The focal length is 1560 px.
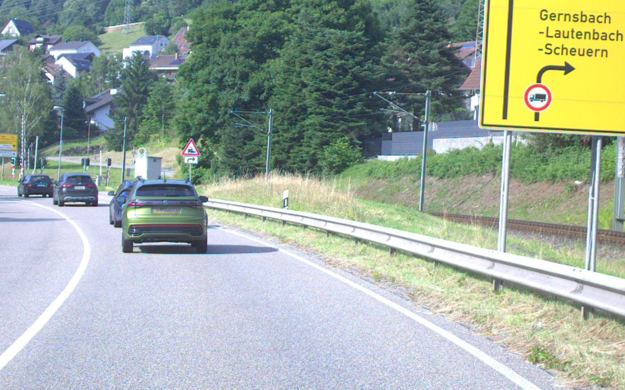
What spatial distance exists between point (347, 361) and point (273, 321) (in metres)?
3.56

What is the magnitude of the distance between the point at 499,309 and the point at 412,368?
13.0 ft

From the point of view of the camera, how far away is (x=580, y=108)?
20.5 meters

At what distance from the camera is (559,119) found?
20.5 meters

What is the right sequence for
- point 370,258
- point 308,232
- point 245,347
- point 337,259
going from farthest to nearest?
point 308,232, point 337,259, point 370,258, point 245,347

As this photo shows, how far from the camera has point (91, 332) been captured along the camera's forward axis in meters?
15.4

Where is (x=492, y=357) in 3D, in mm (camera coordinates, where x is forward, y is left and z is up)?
(13448, -1543, -1391)

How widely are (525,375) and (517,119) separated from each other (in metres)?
8.70

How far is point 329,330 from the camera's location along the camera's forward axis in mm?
15745

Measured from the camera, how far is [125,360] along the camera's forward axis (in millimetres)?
13172

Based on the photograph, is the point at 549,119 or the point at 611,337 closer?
the point at 611,337

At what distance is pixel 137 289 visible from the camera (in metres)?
21.1

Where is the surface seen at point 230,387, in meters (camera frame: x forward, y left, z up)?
(11.51, 0.60, -1.41)

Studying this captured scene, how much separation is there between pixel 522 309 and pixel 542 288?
1.84ft

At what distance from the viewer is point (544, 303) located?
1593 cm

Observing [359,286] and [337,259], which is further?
[337,259]

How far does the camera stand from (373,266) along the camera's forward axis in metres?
25.5

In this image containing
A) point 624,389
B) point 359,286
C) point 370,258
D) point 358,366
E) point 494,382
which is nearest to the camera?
point 624,389

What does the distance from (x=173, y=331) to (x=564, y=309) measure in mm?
3849

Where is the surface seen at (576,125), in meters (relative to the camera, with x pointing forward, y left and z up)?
(20.48, -3.45, 0.90)

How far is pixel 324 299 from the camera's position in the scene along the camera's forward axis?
19809 mm

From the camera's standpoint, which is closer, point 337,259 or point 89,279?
point 89,279

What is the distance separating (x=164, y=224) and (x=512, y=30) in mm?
11565
